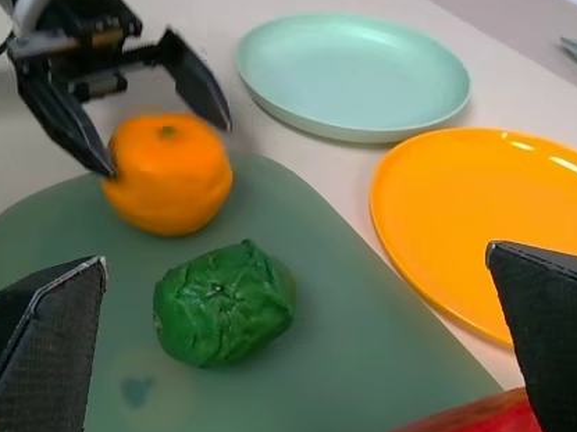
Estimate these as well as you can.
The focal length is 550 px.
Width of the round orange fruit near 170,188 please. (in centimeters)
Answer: 6.4
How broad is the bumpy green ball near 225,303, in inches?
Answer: 2.7
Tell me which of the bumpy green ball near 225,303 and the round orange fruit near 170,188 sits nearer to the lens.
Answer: bumpy green ball
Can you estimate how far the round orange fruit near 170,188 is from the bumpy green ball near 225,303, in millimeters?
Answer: 77
